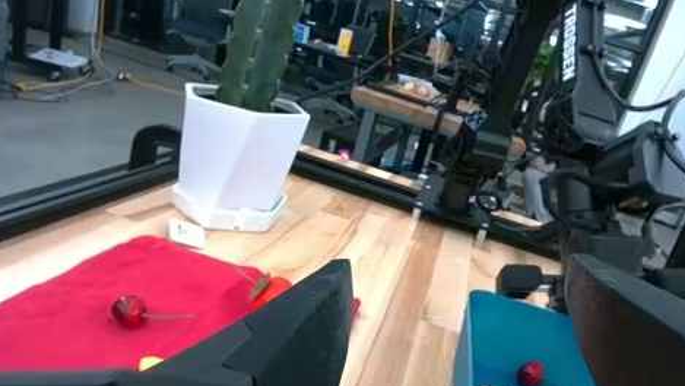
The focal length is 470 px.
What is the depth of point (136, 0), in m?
4.69
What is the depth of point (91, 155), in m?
2.54
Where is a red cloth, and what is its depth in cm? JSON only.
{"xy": [50, 329], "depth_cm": 32.2}
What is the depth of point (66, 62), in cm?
347.0
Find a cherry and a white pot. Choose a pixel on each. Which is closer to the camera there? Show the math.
Cherry: at (530, 372), depth: about 42.0 cm
White pot: at (241, 144), depth: about 50.1 cm
Compare the depths: 42.0 < 50.1
Closer: cherry
